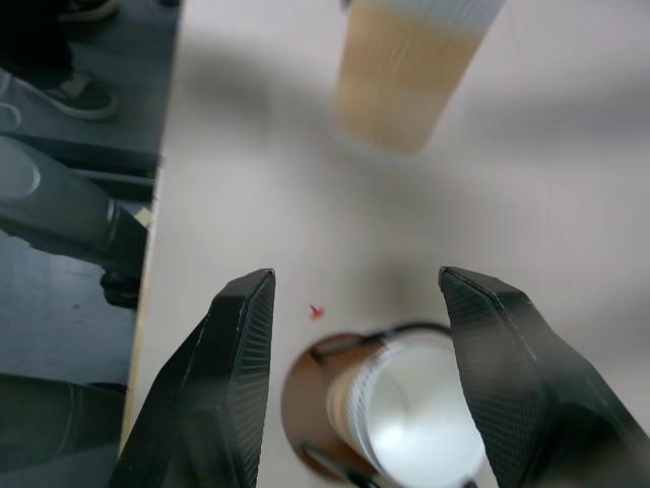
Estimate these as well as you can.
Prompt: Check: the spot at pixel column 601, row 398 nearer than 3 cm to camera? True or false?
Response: False

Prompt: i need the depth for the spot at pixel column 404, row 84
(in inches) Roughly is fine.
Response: Somewhere near 7 in.

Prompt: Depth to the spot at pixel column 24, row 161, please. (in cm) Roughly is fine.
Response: Depth: 42 cm.

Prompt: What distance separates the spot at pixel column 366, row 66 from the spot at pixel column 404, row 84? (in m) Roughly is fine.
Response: I'd say 0.02 m.

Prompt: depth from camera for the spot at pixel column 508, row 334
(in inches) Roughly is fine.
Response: 3 in from the camera.

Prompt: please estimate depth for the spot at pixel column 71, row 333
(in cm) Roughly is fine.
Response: Looks like 95 cm.

